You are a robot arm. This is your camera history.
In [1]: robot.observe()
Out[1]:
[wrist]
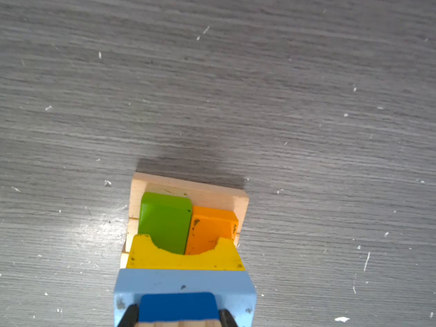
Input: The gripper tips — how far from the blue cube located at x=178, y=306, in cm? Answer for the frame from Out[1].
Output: 1.5 centimetres
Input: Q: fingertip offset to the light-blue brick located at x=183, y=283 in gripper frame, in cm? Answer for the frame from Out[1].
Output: Right by 0.0 centimetres, then up by 1.0 centimetres, then forward by 0.9 centimetres
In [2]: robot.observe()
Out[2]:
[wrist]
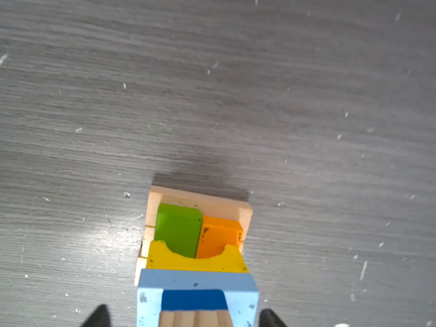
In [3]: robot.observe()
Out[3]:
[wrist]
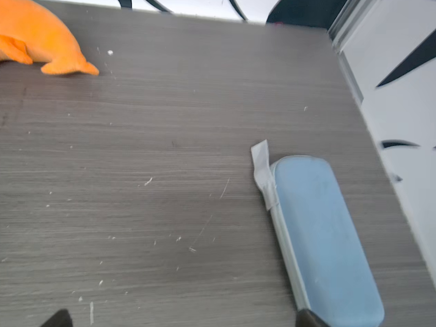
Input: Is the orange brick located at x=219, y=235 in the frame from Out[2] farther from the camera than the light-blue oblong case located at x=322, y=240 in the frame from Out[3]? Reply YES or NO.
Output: NO
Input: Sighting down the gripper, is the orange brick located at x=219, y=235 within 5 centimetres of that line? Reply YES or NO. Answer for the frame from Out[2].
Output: YES
